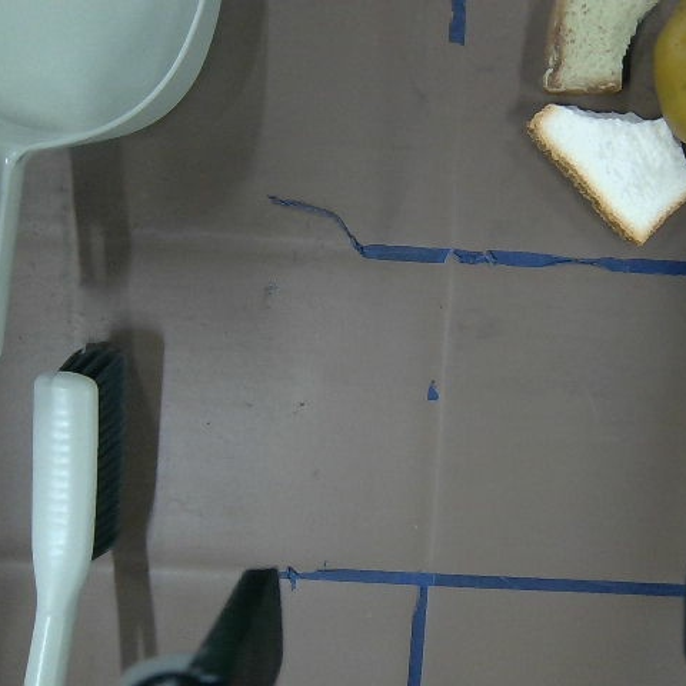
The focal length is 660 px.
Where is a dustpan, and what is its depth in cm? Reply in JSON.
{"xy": [67, 72], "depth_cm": 42.5}
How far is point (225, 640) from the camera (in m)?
0.115
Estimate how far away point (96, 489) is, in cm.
43.9
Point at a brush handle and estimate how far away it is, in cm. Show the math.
Position in the image: (65, 428)
Opposite edges: (32, 528), (94, 530)
Size in the image = sqrt((94 - 32)^2 + (530 - 528)^2) = 62 px
Actual size: about 3.8 cm
Depth = focal length * actual size / size in the image = 660 * 3.8 / 62 = 40.5 cm
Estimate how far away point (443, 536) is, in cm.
48.9
